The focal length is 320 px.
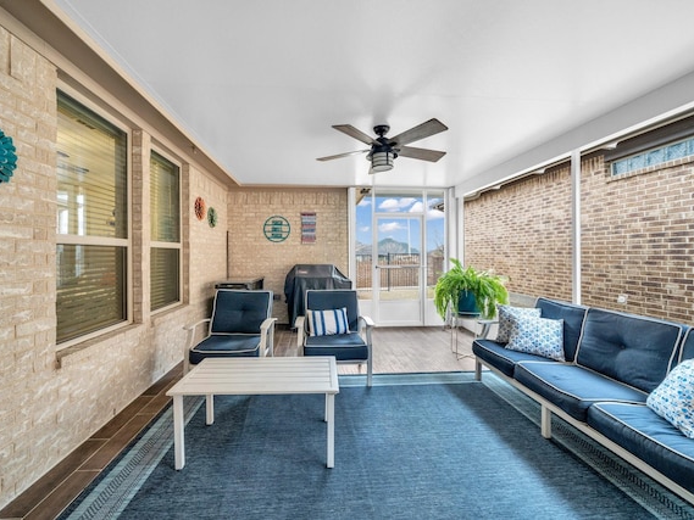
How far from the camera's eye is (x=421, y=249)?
19.6ft

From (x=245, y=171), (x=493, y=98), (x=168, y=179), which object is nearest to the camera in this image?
(x=493, y=98)

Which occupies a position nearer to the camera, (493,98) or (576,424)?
(576,424)

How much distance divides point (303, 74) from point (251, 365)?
219cm

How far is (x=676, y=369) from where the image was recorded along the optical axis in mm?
1933

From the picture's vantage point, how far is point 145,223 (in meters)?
2.97

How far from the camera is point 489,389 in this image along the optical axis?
127 inches

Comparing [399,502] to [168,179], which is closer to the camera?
[399,502]

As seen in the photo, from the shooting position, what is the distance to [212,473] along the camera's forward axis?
1929 millimetres

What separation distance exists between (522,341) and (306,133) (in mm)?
2896

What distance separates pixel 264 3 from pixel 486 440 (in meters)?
3.05

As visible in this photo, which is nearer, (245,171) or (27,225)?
(27,225)

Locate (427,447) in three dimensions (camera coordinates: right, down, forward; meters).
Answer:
(0.55, 1.30, 2.24)

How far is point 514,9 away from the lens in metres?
1.69

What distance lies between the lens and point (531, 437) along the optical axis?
94.4 inches

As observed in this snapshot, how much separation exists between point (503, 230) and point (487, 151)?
1.47m

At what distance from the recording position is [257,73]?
87.4 inches

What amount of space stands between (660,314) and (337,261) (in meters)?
4.26

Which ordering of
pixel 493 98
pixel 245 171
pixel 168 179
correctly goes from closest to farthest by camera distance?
pixel 493 98 < pixel 168 179 < pixel 245 171

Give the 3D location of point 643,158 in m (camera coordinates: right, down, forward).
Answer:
(2.58, -0.88, 2.91)

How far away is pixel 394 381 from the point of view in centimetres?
335

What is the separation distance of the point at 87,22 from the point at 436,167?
12.9ft

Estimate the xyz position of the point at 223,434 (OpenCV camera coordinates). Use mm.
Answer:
(-919, 1293, 2343)
